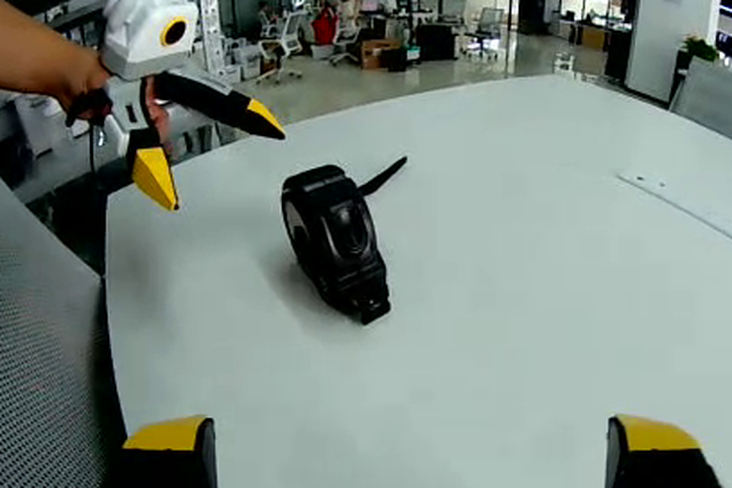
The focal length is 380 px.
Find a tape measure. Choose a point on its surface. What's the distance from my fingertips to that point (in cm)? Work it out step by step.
Where the fingertips would meet: at (426, 417), depth: about 12.5 cm
Tape measure: at (336, 237), depth: about 23.8 cm
Forward = object depth - fingertip depth = 23.8 - 12.5 = 11.3 cm
Right of the fingertips: about -5.5 cm
Down from the fingertips: about -6.6 cm
Distance = sqrt(forward^2 + right^2 + down^2) = sqrt(11.3^2 + (-5.5)^2 + (-6.6)^2) = 14.2 cm
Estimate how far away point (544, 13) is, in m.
5.277
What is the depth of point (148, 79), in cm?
24.3
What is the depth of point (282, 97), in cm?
343.2
